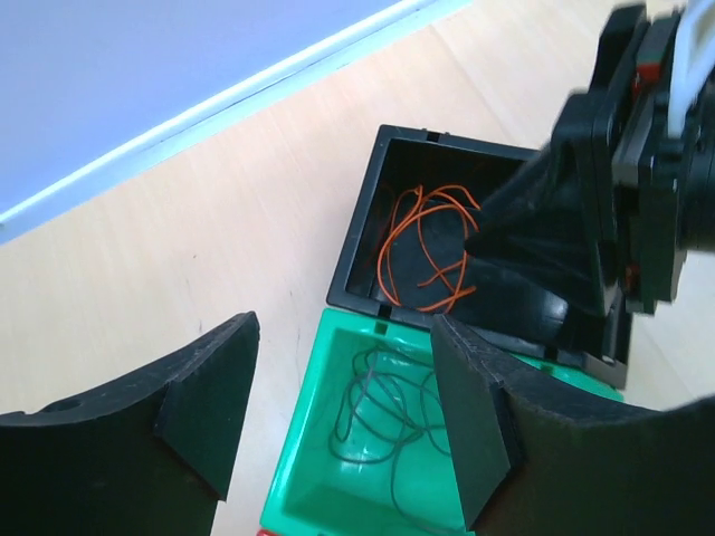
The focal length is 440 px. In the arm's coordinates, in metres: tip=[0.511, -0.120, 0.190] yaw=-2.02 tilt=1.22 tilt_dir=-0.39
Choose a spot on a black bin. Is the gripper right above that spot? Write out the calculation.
Black bin: at (517, 315)
Spot straight below the gripper: (389, 372)
Gap right in the picture ≈ 0.091 m
Gap up in the picture ≈ 0.036 m
Picture right, in the arm's axes = (cos(yaw), sin(yaw)) = (cos(-2.02), sin(-2.02)) = (-0.434, -0.901)
Picture up, in the arm's axes = (-sin(yaw), cos(yaw)) = (0.901, -0.434)
Move = gap right × picture right + gap up × picture up = 0.091 × (-0.434, -0.901) + 0.036 × (0.901, -0.434) = (-0.007, -0.098) m
Goal = tip + move = (0.511, -0.120) + (-0.007, -0.098) = (0.504, -0.218) m
Length of the move = √((-0.007)² + (-0.098)²) = 0.098 m
Lined up (within 0.02 m)? 0.098 ≥ 0.02, so no
